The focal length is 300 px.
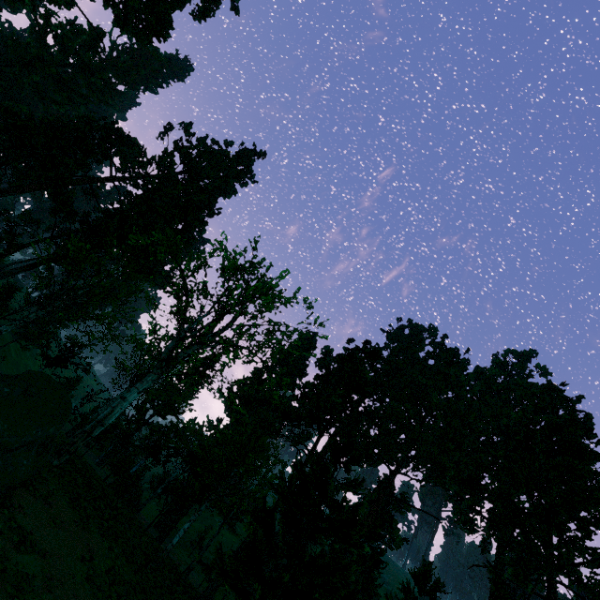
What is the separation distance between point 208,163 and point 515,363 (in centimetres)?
6738

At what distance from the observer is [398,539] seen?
38938 millimetres

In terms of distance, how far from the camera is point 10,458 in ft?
46.1

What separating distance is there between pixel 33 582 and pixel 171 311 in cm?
2513

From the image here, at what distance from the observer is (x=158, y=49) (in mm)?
70812

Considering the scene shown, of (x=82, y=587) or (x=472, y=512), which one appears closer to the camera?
(x=82, y=587)

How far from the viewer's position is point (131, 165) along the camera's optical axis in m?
34.3

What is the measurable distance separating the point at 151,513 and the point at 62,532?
148 ft

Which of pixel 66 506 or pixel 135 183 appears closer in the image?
pixel 66 506

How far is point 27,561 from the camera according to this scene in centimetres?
1206

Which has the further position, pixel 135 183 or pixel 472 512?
pixel 135 183

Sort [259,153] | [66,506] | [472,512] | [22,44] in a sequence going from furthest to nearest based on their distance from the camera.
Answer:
[22,44]
[259,153]
[472,512]
[66,506]

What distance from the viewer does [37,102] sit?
67938 mm

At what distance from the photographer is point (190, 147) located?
38.0 meters

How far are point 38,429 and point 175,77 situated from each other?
9075 cm

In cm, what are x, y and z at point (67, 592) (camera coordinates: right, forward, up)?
(-976, 1262, -1233)

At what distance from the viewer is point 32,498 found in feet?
49.9

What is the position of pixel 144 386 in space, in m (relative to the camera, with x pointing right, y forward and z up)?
(-11.53, 22.30, -6.45)

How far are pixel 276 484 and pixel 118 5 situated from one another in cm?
3761

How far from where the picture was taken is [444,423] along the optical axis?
41.0 m

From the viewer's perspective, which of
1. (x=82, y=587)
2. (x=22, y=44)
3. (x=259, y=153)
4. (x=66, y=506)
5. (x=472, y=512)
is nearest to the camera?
(x=82, y=587)

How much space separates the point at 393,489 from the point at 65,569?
137 feet

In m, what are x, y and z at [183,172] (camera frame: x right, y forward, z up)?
(-16.54, 42.50, 18.00)
